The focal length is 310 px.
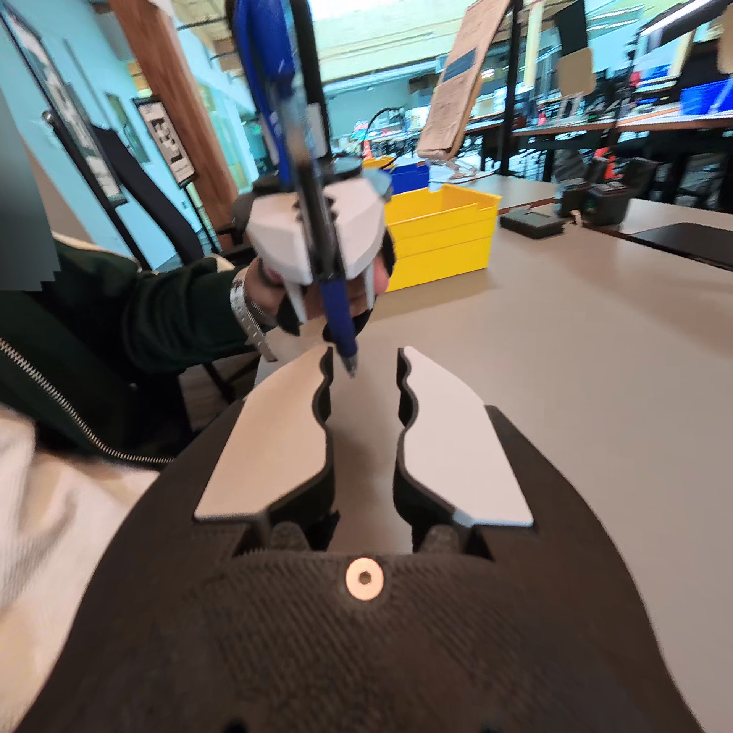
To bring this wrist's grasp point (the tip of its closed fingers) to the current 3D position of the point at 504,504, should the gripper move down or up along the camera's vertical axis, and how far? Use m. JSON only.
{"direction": "down", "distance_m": 0.037}

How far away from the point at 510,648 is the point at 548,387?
273 mm

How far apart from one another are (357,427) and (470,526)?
21.8 centimetres

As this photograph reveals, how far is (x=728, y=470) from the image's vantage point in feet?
0.634

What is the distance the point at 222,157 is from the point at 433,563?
203.3cm

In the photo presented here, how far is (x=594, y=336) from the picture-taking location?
31.8cm

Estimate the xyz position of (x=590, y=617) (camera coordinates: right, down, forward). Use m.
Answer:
(0.036, 0.041, 0.050)

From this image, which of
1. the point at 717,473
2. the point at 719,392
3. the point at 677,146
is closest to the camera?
the point at 717,473

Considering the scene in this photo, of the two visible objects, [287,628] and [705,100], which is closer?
[287,628]

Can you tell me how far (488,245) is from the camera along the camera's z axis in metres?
0.471

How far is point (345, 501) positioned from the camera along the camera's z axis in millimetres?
223

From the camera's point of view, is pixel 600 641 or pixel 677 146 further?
pixel 677 146

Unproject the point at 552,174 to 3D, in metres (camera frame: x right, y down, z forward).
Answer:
(1.808, -1.860, 2.982)

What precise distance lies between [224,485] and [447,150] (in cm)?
125.4

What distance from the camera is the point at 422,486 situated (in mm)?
70

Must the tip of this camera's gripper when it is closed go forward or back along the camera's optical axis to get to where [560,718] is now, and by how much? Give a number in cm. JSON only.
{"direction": "back", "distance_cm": 10.8}

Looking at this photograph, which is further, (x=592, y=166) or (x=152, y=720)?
(x=592, y=166)

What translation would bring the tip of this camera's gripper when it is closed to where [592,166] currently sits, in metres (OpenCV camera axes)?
(0.444, -0.386, 0.458)

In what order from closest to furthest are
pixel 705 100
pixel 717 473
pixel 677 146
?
pixel 717 473 < pixel 705 100 < pixel 677 146

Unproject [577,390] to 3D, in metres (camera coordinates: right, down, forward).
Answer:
(0.182, 0.021, 0.266)

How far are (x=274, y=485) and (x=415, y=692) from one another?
43 millimetres

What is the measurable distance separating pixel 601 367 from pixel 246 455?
32.2cm

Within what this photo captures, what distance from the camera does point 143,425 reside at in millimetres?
315

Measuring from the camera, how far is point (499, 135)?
3609 mm

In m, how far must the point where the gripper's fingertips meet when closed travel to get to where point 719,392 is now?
0.291

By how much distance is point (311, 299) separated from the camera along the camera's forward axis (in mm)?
212

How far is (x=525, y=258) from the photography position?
1.648 feet
